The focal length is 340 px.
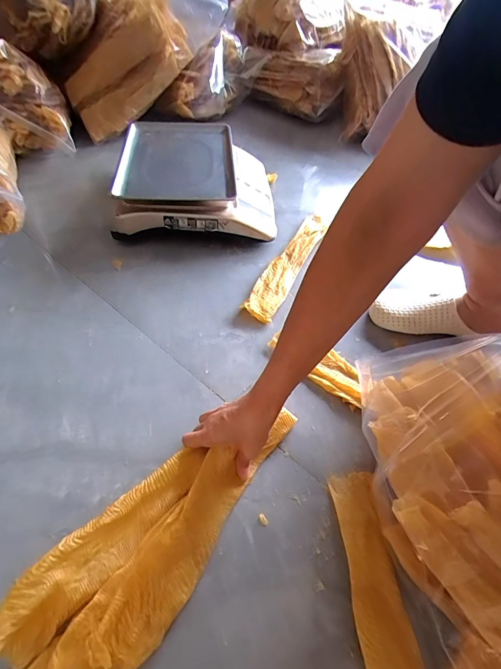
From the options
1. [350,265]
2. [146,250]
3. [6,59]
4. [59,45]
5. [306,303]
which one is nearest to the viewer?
[350,265]

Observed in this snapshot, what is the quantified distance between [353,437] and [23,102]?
108.3 cm

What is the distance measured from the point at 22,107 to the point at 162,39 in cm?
39.7

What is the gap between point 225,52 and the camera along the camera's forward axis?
39.66 inches

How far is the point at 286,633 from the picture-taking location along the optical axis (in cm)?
36.6

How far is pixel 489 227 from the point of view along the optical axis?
0.432 meters

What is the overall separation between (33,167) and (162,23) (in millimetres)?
497

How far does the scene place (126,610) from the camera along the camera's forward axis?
0.333 metres

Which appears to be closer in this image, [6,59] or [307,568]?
[307,568]

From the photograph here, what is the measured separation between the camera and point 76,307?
2.010ft

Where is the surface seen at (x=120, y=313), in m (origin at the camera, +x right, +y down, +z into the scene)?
(-0.233, -0.038, 0.613)

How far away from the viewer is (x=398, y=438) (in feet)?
1.311

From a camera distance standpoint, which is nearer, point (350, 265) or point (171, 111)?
point (350, 265)

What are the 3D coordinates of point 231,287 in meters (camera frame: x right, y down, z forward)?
(-0.037, -0.093, 0.677)

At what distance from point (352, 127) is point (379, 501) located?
0.991 metres

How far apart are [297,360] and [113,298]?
0.411m

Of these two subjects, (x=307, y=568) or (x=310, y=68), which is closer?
(x=307, y=568)

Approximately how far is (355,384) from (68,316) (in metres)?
0.501

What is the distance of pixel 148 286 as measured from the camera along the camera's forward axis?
65.7 centimetres

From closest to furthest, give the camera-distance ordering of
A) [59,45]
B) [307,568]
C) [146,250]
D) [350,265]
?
[350,265] → [307,568] → [146,250] → [59,45]

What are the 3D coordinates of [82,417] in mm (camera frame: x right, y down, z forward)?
(-241, 119, 492)

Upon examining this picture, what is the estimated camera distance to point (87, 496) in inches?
17.05

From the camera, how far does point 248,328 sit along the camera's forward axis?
1.998 feet
